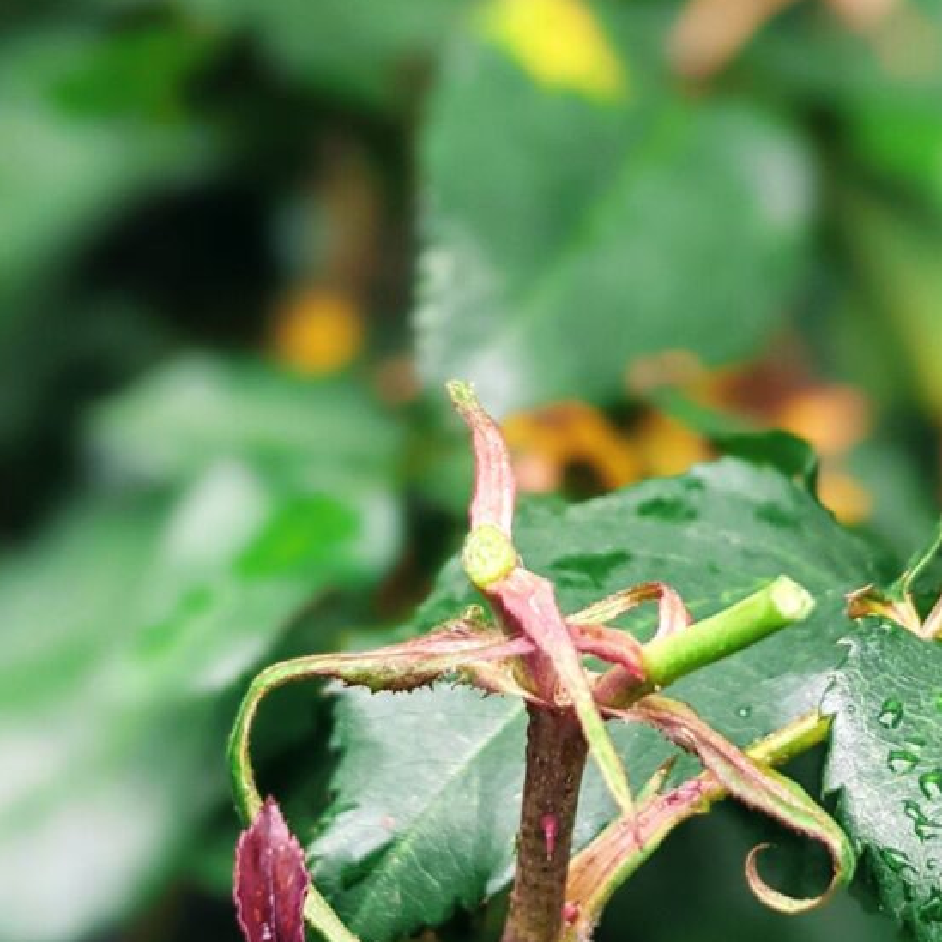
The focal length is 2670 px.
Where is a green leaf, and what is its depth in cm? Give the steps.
Position in the image: (476, 740)
Edge pixels: (318, 884), (812, 500)
Size in the image = √((812 − 318)² + (884 − 500)²) = 626 px
Physical size ≈ 4.8 cm
Depth = focal length × physical size ÷ size in the image = 2670 × 4.8 ÷ 626 = 20.5 cm
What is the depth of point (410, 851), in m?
0.198
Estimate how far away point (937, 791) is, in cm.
19.0
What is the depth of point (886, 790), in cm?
19.0
